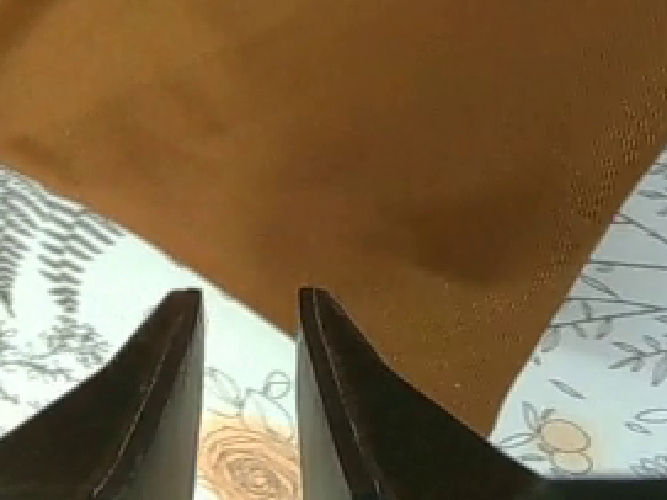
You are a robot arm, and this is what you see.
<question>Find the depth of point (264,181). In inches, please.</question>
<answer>It's roughly 7.4 in from the lens.</answer>
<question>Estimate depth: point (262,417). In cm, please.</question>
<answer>Maybe 25.1 cm.</answer>
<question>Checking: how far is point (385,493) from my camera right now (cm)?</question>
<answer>Point (385,493) sits about 7.5 cm away.</answer>
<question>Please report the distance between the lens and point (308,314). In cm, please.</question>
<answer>The depth is 13.2 cm.</answer>
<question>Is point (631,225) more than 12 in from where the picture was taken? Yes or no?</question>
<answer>No</answer>
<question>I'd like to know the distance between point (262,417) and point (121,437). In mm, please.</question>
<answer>Somewhere around 166 mm.</answer>
